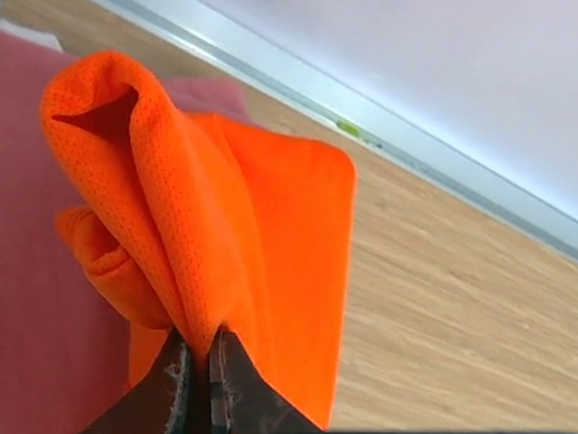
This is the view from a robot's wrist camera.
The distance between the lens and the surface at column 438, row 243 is 46.2 cm.
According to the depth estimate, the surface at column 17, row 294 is 24.4 cm from the camera.
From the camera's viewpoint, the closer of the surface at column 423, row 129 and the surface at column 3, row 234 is the surface at column 3, row 234.
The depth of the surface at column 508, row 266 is 49.3 cm.
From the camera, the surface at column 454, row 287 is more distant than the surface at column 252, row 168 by 20.6 cm.
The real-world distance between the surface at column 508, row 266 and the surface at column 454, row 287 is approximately 5.5 cm.
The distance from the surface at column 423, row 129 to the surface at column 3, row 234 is 30.9 cm.
